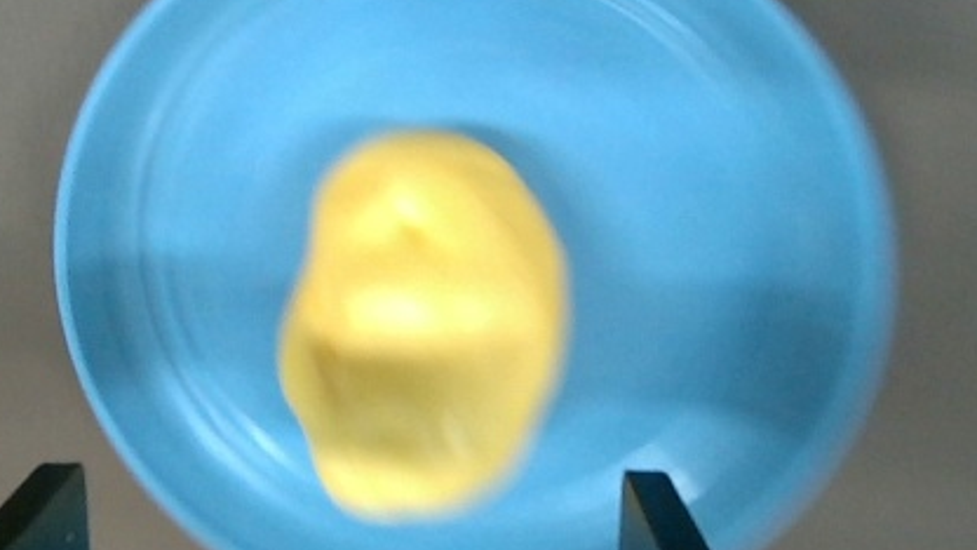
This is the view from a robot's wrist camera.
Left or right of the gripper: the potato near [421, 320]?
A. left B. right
B. right

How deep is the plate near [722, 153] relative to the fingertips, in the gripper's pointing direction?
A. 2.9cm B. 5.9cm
B. 5.9cm

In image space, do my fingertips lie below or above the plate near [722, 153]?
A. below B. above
A. below

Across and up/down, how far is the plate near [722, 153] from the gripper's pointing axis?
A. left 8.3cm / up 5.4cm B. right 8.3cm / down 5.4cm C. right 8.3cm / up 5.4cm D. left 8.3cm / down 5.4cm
C. right 8.3cm / up 5.4cm

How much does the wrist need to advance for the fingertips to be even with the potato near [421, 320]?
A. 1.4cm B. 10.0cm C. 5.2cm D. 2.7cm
D. 2.7cm

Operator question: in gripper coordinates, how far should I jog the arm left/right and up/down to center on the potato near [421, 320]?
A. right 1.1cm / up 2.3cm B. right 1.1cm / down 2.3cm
A. right 1.1cm / up 2.3cm

